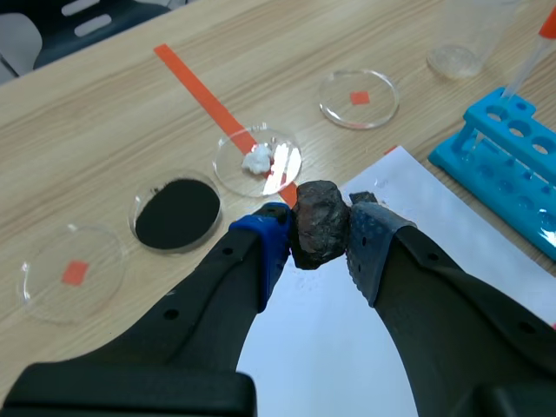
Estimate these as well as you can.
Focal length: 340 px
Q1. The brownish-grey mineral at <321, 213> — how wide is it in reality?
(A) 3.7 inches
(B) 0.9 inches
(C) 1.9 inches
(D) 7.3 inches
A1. (B)

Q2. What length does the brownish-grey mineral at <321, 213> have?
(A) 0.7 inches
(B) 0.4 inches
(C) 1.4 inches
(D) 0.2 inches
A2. (C)

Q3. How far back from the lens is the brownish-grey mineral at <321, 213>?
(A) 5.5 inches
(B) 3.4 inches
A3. (A)

